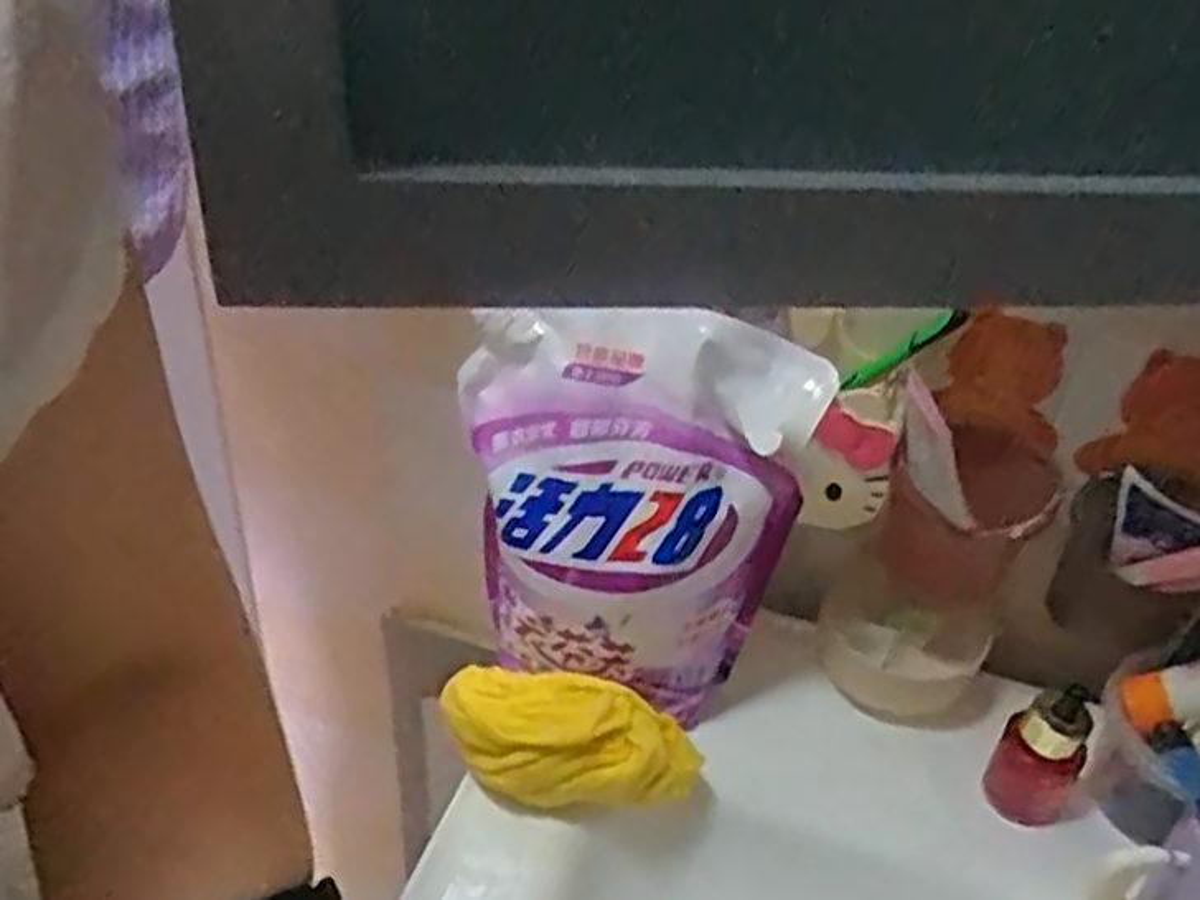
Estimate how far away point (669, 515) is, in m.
0.569
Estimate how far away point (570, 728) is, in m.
0.579
